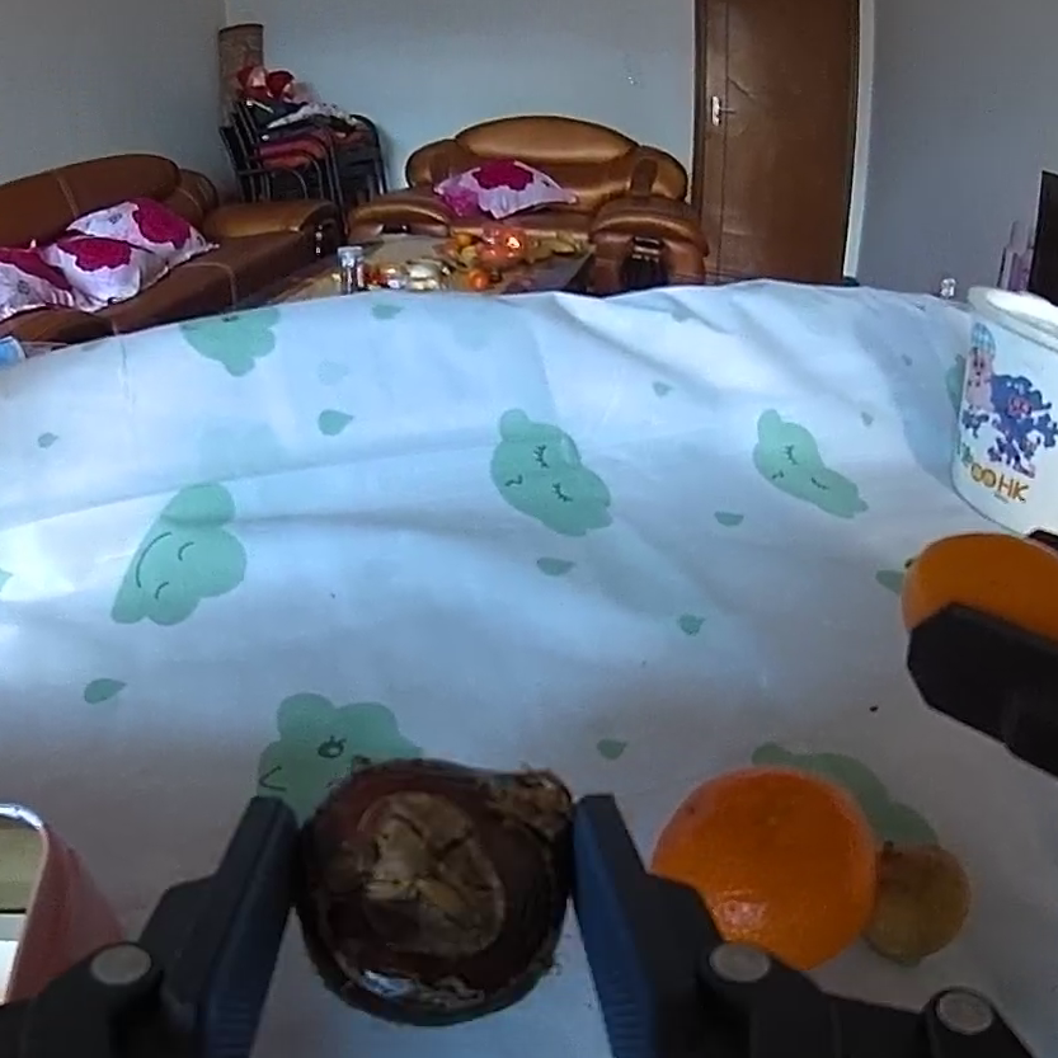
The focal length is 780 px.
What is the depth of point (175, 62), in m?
3.127
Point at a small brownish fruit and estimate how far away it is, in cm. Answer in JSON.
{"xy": [435, 877], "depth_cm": 10.1}
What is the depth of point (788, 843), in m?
0.131
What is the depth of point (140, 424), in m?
0.290
